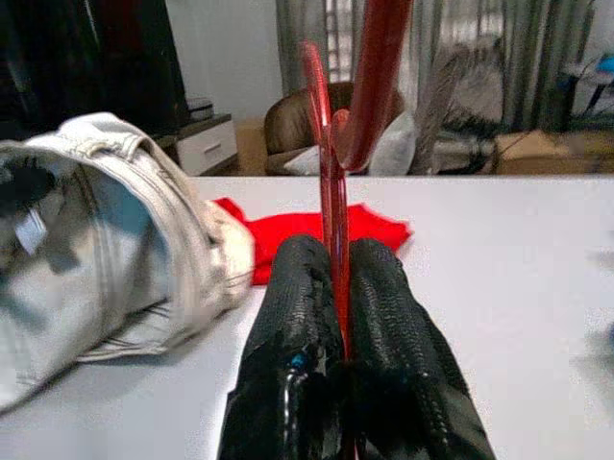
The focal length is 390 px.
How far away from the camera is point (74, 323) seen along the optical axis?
275 millimetres

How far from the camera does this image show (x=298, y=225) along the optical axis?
46.5 centimetres

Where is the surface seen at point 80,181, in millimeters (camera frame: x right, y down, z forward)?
(-156, -34, 267)

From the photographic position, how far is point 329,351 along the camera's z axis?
2.40 inches

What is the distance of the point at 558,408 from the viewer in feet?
0.752

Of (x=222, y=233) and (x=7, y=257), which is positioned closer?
(x=7, y=257)

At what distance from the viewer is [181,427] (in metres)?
0.245

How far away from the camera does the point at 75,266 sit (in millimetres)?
270

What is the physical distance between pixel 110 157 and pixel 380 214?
0.341 metres

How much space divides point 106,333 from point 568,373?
33.0 centimetres

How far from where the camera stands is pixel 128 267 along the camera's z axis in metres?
0.285

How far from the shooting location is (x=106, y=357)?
0.994 feet

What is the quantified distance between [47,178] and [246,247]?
0.182 meters

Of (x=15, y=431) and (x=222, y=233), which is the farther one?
(x=222, y=233)

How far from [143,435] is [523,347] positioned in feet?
0.859

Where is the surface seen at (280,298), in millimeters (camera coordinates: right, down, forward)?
(-5, 12, 68)

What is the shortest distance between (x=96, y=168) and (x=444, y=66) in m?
1.164

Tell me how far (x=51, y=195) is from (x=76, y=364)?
138 millimetres

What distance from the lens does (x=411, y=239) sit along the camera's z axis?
0.440 meters

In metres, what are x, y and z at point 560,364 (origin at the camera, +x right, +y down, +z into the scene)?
(0.169, 0.090, 0.257)
